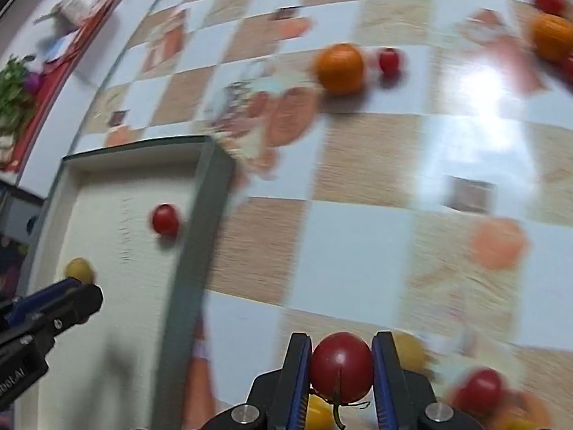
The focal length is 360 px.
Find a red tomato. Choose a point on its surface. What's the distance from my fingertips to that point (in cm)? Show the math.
Where the fingertips would meet: pixel (342, 353), depth ~ 12.9 cm
Red tomato: pixel (341, 367), depth ~ 10.3 cm
Forward = object depth - fingertip depth = 10.3 - 12.9 = -2.6 cm
Right of the fingertips ~ 0.0 cm
Down from the fingertips ~ -0.3 cm
Distance = sqrt(forward**2 + right**2 + down**2) = sqrt((-2.6)**2 + 0.0**2 + (-0.3)**2) = 2.6 cm
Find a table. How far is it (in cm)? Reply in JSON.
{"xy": [466, 158], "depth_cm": 19.5}
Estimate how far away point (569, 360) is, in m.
0.151
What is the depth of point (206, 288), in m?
0.224
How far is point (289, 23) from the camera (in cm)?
27.7
